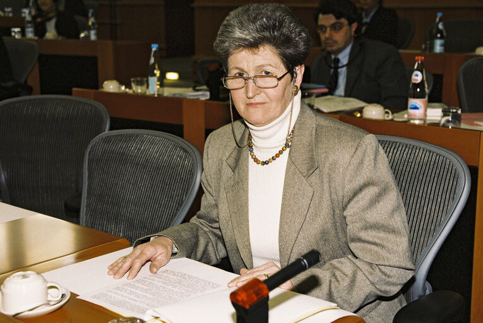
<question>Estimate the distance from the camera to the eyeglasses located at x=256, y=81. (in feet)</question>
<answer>7.1</answer>
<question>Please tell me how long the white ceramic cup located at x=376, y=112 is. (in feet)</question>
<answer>0.3</answer>
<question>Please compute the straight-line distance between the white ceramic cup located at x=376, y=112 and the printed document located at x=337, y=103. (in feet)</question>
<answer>0.9</answer>
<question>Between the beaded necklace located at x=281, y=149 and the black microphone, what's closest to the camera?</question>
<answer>black microphone</answer>
